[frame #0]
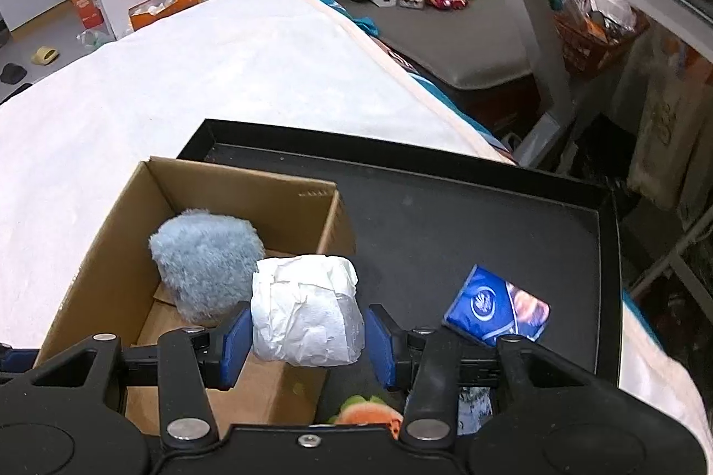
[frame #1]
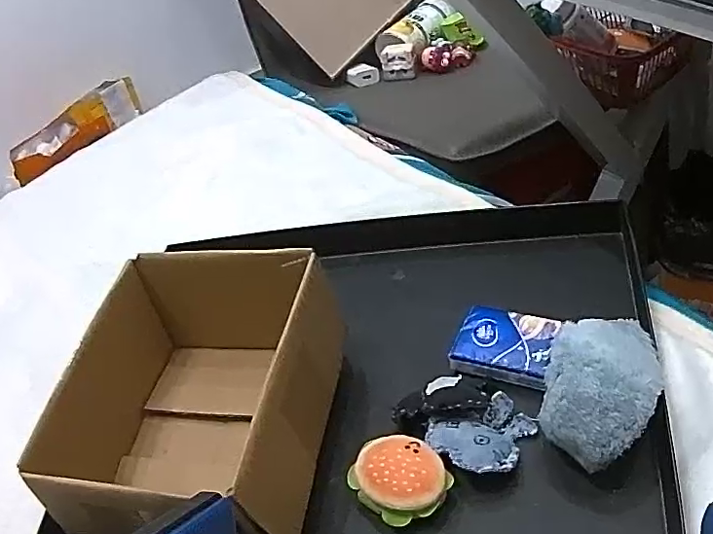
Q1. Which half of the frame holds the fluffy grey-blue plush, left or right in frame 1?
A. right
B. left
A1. A.

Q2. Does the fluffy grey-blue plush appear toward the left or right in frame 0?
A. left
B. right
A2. A.

